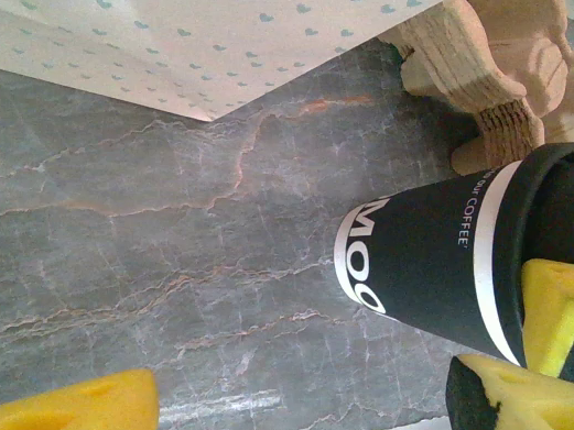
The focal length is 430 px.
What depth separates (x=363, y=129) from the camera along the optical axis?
250 mm

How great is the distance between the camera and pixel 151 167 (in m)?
0.185

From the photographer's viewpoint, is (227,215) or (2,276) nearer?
(2,276)

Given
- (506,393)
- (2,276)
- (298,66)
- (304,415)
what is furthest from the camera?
(304,415)

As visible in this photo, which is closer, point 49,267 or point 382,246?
point 49,267

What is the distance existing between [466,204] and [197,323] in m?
0.123

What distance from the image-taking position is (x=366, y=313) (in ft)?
0.806

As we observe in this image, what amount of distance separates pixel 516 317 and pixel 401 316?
0.065m

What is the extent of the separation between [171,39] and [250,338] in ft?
0.458

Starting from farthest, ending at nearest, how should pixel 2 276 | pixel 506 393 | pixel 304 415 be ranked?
pixel 304 415
pixel 2 276
pixel 506 393

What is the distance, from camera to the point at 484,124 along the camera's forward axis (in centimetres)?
24.4

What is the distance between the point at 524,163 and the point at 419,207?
43mm

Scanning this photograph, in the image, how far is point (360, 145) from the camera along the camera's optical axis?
24.8 centimetres

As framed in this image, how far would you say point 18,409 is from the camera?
0.238 feet

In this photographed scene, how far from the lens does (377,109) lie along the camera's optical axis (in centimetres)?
25.7

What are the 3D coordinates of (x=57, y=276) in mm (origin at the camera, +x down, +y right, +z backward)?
(23, -87, -164)

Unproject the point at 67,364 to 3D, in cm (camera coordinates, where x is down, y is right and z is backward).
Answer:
(5.7, -8.3, -16.5)

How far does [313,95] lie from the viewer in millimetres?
232

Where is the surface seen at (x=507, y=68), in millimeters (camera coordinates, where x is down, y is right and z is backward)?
(-79, 119, -231)

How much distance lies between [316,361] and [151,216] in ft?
0.372

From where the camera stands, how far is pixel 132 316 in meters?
0.178

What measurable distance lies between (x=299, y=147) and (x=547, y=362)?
14.8 cm

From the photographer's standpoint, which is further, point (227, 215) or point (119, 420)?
point (227, 215)
